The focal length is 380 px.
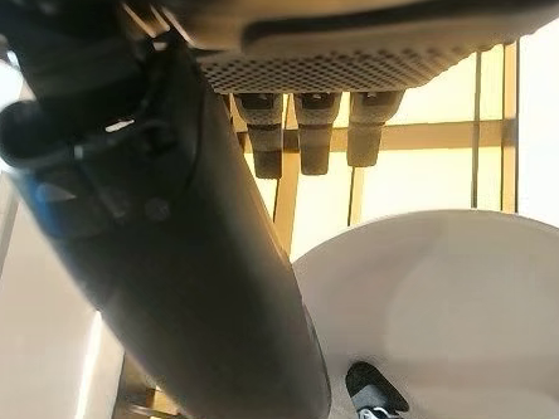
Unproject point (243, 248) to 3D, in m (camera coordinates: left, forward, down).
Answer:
(0.007, 0.071, 0.007)

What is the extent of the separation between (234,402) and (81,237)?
0.163 ft

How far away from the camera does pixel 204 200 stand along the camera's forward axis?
0.203ft

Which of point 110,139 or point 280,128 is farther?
point 280,128

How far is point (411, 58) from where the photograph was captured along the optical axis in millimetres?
71

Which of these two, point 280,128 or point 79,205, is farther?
point 280,128

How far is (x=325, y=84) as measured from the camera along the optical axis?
3.29 inches

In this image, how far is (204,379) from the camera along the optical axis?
3.04 inches

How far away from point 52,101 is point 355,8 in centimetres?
4.4

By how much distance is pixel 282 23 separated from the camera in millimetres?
61

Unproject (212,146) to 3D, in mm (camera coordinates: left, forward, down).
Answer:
(11, 63, -10)

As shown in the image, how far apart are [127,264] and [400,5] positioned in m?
0.057

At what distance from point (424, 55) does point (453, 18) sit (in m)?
0.012

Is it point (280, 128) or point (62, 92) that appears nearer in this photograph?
point (62, 92)

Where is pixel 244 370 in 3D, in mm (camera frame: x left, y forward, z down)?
(7, 79, 35)

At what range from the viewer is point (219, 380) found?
7.8cm

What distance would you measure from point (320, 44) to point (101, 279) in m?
0.055

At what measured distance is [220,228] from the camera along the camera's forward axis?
2.60 inches

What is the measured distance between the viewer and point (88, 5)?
52 mm

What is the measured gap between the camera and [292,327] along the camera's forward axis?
86 millimetres

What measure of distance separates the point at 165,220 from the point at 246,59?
34 mm
